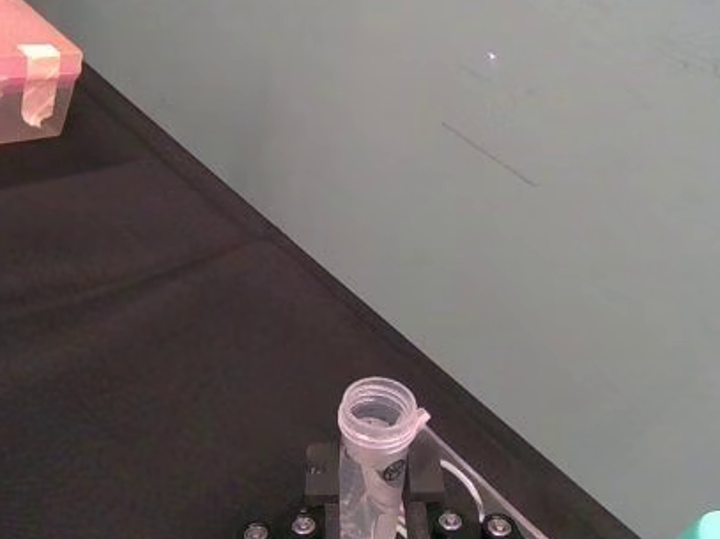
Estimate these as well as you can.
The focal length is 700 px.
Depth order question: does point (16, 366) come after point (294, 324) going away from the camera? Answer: no
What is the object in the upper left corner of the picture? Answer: A pinkish translucent plastic box.
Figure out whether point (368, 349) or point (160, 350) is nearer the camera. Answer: point (160, 350)
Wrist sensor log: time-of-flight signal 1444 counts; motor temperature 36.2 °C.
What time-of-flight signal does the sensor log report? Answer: The reported time-of-flight signal is 1444 counts.
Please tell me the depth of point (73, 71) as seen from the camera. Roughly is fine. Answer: 37 centimetres
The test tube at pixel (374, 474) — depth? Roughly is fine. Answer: 16 centimetres
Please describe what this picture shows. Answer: A robot gripper holds an open, clear plastic tube above a black cloth that borders a plain grey surface, with a pinkish translucent box at the upper left and part of a turquoise object at the lower right.
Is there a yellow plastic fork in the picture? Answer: No, there is not.
